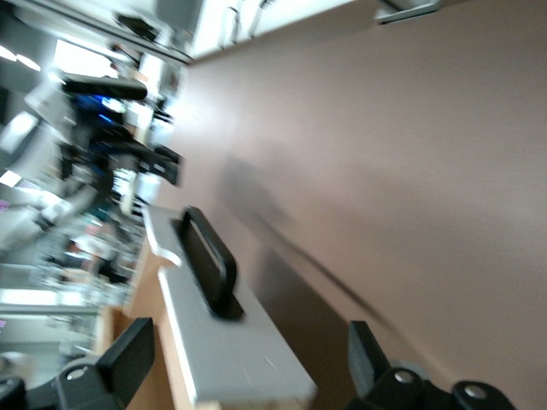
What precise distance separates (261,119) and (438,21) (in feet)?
1.153

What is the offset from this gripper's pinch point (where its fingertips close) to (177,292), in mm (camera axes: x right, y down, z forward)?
(-67, 9, 98)

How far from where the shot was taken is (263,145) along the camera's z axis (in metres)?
0.580

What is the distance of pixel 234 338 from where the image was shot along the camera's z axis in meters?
0.227

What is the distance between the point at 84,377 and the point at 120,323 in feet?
1.277

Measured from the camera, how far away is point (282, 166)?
50.9 cm

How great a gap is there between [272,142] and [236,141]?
0.164 meters

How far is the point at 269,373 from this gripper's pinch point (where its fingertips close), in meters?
0.058

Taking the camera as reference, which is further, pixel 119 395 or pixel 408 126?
pixel 408 126

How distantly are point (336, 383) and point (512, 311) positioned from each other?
0.614 feet

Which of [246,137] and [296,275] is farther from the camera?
[246,137]

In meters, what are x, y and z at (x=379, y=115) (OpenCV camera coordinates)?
(0.109, -0.096, 0.349)

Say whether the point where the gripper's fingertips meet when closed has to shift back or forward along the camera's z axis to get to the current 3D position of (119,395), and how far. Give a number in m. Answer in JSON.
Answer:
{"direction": "back", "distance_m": 0.048}

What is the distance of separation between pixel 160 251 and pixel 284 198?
0.208 m

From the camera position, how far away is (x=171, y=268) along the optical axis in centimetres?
29.8

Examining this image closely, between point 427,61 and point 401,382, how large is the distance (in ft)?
0.975

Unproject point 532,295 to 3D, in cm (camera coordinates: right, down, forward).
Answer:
(16.0, 5.5, 20.5)

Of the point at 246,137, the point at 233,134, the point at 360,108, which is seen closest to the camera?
the point at 360,108

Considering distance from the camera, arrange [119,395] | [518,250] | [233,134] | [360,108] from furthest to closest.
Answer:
1. [233,134]
2. [360,108]
3. [518,250]
4. [119,395]

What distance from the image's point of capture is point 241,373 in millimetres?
196

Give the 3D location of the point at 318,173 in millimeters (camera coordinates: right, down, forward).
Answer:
(55, -42, 425)

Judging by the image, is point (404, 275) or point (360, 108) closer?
point (404, 275)

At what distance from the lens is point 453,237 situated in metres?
0.254

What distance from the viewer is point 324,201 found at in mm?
404

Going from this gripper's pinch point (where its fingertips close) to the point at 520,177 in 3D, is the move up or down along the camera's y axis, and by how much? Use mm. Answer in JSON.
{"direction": "up", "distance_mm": 80}

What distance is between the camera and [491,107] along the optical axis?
9.76 inches

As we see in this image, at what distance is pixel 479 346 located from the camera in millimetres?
225
